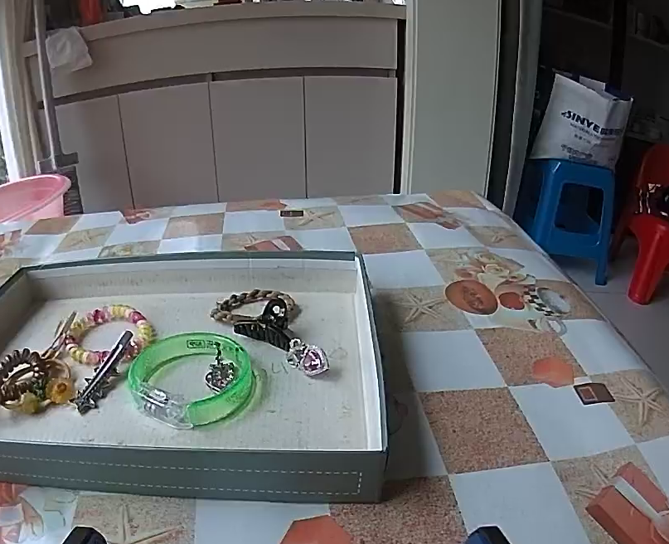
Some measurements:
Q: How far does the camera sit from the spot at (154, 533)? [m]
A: 0.201 metres
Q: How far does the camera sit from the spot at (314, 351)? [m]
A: 0.308 metres
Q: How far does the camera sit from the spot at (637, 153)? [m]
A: 1.726 metres
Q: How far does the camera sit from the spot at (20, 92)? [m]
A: 1.362 metres
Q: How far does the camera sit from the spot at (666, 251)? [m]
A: 1.544 metres
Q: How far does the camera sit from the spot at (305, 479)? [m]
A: 0.214 metres
